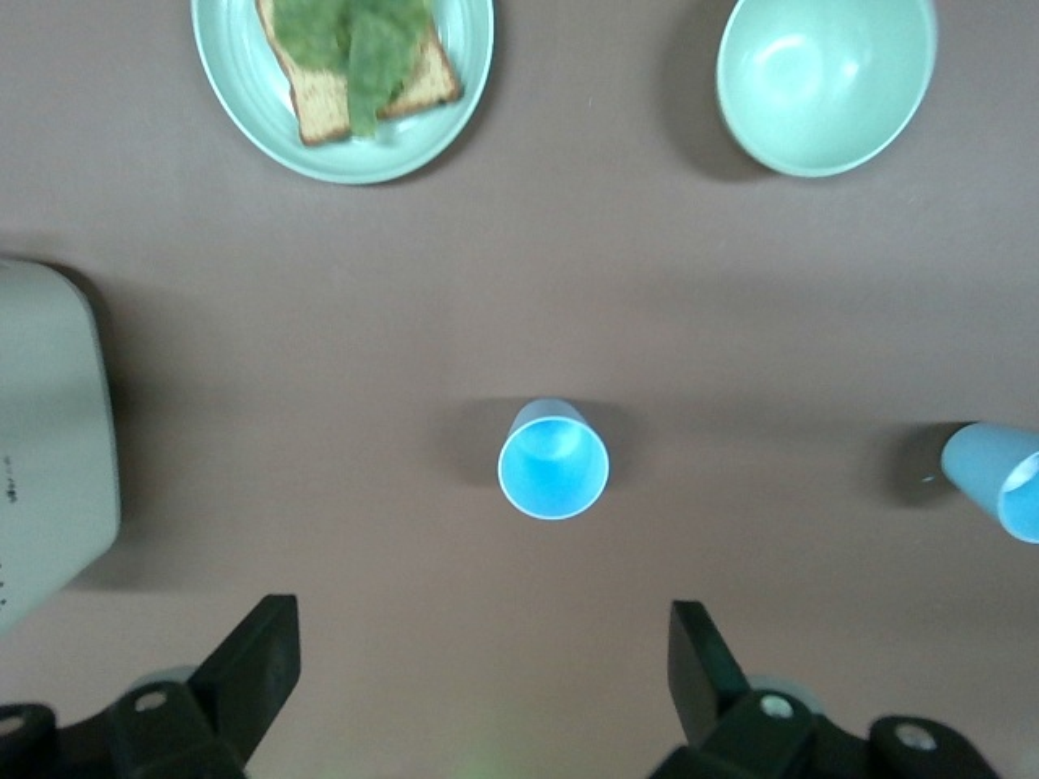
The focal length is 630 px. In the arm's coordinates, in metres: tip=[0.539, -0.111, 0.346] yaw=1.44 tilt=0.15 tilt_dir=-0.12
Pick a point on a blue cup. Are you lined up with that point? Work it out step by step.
Blue cup: pixel (554, 463)
Where the gripper would land: (510, 369)
Offset right in the image ≈ 0.034 m
Offset up in the image ≈ -0.073 m
Image right, in the arm's axes = (cos(yaw), sin(yaw)) = (cos(1.44), sin(1.44)) = (0.130, 0.991)
Image up, in the arm's axes = (-sin(yaw), cos(yaw)) = (-0.991, 0.130)
Move = offset right × image right + offset up × image up = 0.034 × (0.130, 0.991) + (-0.073) × (-0.991, 0.130) = (0.077, 0.024) m
Goal = tip + move = (0.539, -0.111) + (0.077, 0.024) = (0.616, -0.087) m
Length of the move = √(0.077² + 0.024²) = 0.081 m
Lined up (within 0.02 m)? 0.081 ≥ 0.02, so no
